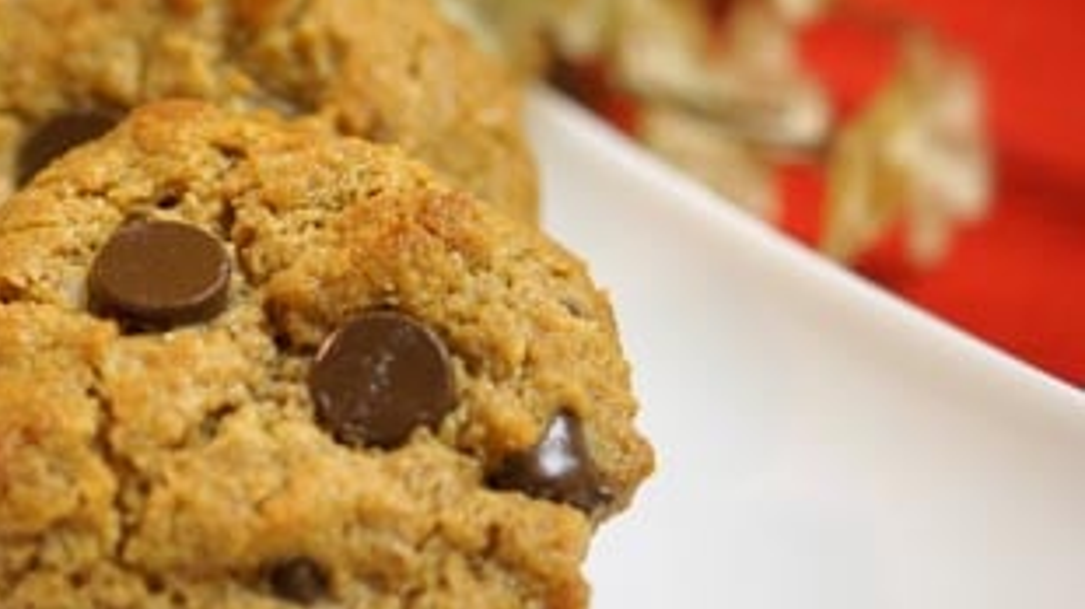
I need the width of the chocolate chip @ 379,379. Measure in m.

0.012 metres

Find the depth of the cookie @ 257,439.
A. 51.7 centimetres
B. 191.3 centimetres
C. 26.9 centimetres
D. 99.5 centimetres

C. 26.9 centimetres

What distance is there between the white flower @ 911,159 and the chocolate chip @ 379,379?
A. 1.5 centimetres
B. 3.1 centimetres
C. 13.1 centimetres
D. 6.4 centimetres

C. 13.1 centimetres

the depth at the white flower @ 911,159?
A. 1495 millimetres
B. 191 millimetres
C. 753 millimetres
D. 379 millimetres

D. 379 millimetres

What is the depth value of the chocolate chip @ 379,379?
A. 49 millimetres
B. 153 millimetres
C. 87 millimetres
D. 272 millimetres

D. 272 millimetres

